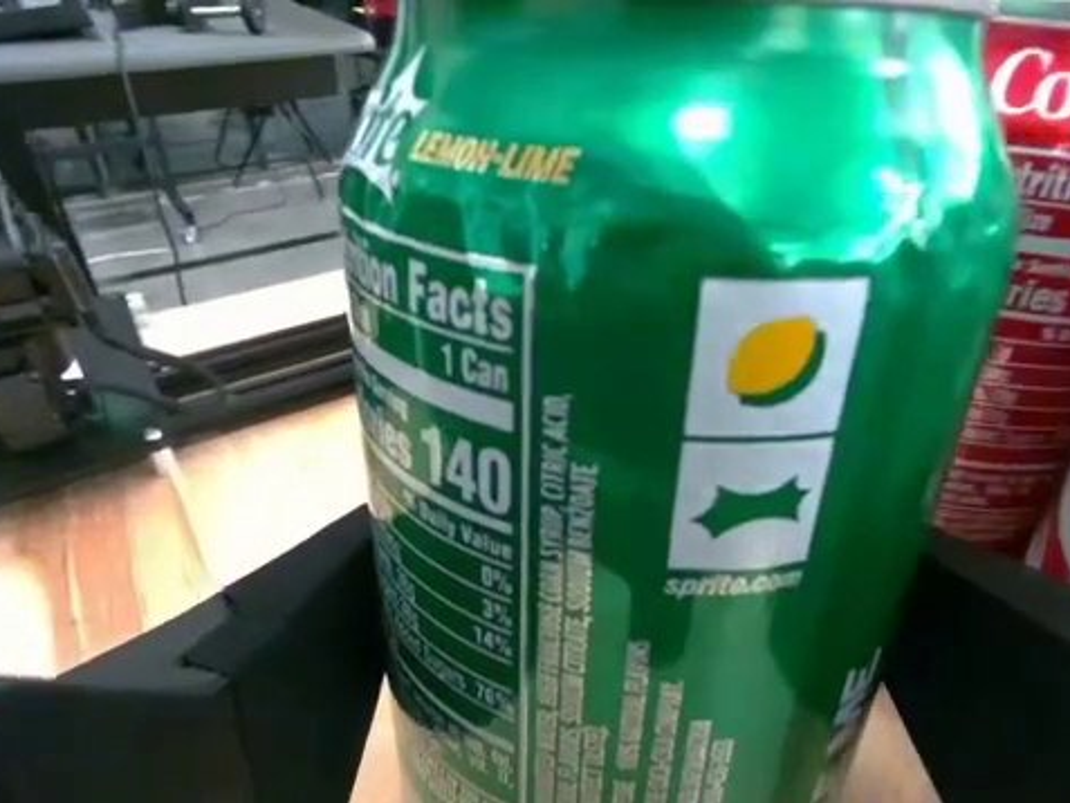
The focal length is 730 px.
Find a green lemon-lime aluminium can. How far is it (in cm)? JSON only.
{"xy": [671, 404], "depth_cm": 6.0}
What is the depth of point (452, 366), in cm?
6.3
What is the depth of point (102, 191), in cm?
303.1
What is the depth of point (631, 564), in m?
0.07
